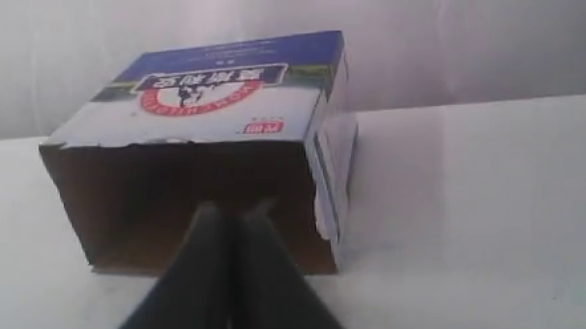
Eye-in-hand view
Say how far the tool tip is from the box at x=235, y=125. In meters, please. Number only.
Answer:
0.413
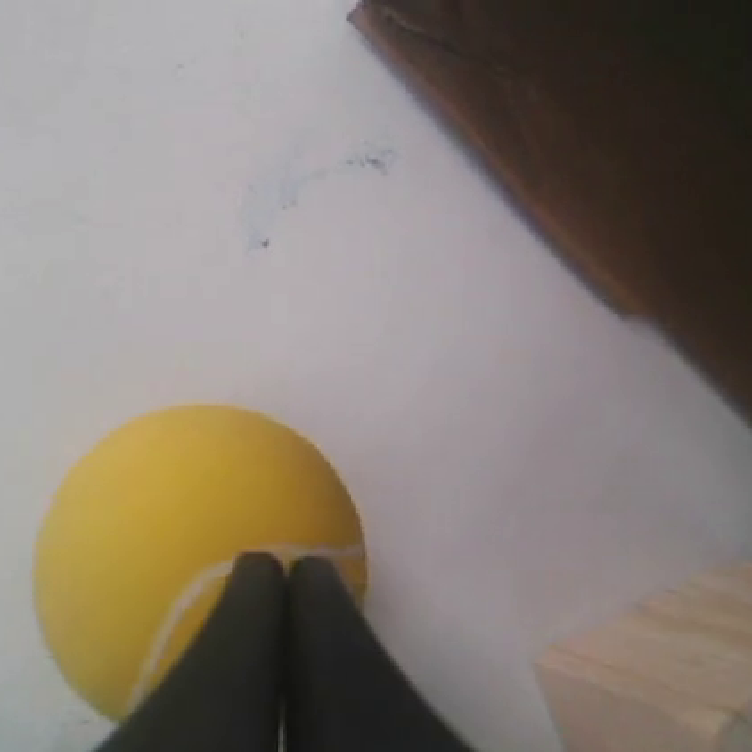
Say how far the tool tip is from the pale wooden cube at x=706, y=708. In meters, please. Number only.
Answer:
0.081
